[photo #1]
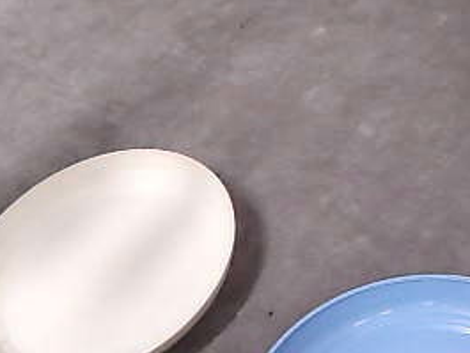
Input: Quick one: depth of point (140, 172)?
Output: 60.3 cm.
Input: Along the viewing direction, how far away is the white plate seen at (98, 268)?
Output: 56.1 cm.
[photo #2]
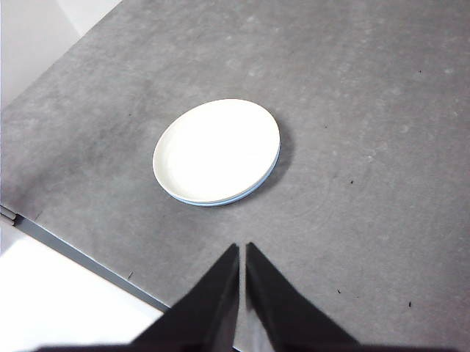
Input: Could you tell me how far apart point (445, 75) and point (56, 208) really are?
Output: 66.3 cm.
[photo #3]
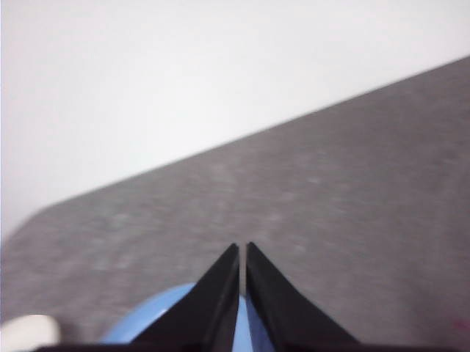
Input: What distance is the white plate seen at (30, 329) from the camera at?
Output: 44.0 cm.
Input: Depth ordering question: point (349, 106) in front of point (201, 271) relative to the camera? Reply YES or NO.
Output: NO.
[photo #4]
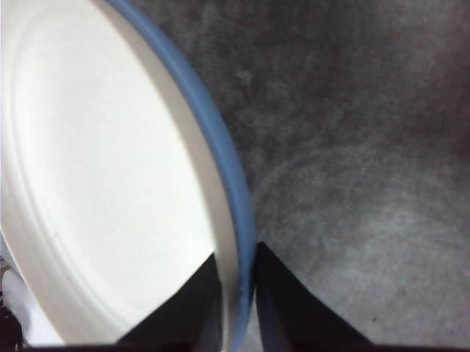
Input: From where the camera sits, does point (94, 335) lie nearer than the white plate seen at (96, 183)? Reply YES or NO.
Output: NO.
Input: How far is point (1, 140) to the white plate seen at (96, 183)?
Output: 8.7 cm.
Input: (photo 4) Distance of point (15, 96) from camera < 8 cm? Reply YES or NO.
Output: NO.
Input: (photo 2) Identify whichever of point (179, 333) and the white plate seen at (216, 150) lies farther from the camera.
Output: The white plate seen at (216, 150).
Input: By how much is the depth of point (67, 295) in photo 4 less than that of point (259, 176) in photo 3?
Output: 36.4 cm.
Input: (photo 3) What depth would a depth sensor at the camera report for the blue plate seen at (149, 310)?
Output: 36.5 cm.
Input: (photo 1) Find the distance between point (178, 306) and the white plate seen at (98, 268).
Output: 8.2 cm.
